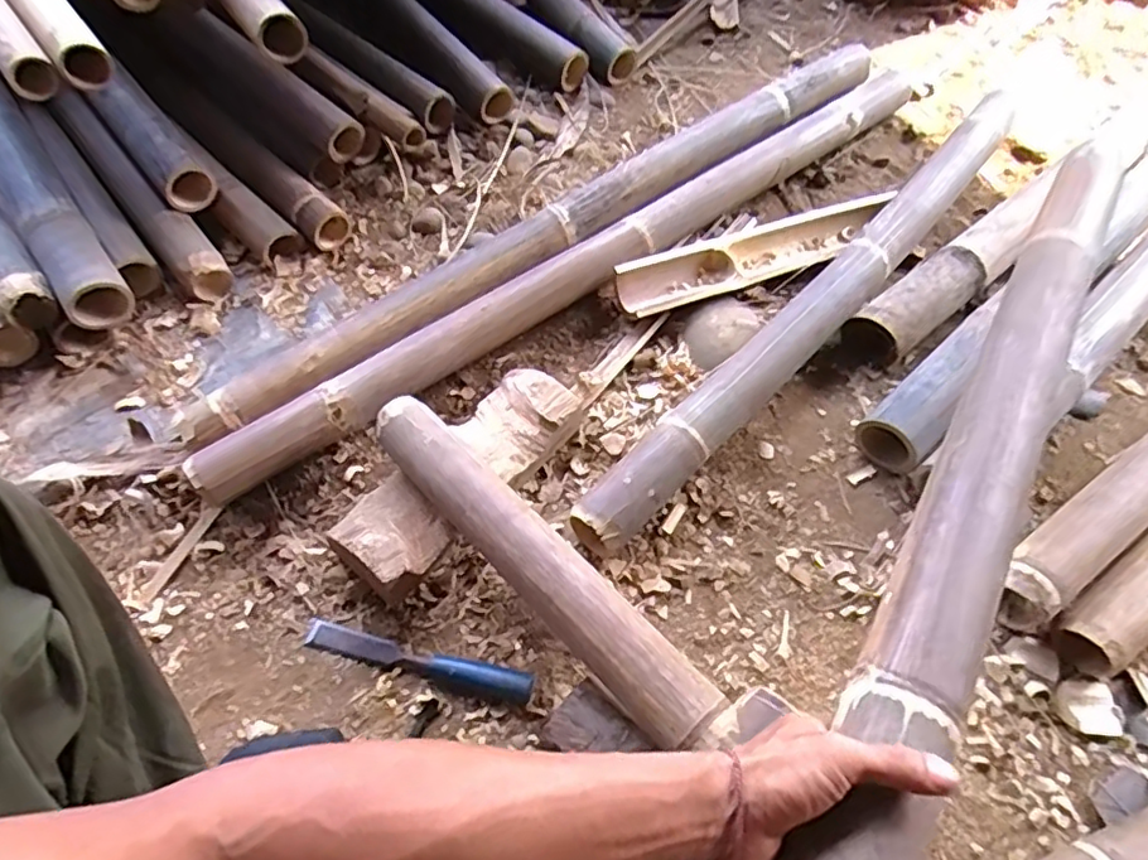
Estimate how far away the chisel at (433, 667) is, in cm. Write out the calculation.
Edge pixels: (306, 635), (532, 694)
Physical size ≈ 22.3 cm
Size in pixels = sqrt((532 - 306)^2 + (694 - 635)^2) = 234 px
Focal length ≈ 710 px
Distance from the camera = focal length * physical size / size in pixels = 710 * 22.3 / 234 = 67.7 cm
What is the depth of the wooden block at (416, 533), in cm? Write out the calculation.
Edge pixels: (355, 572), (556, 379)
Physical size ≈ 29.7 cm
Size in pixels = sqrt((556 - 355)^2 + (572 - 379)^2) = 279 px
Distance from the camera = focal length * physical size / size in pixels = 710 * 29.7 / 279 = 75.6 cm
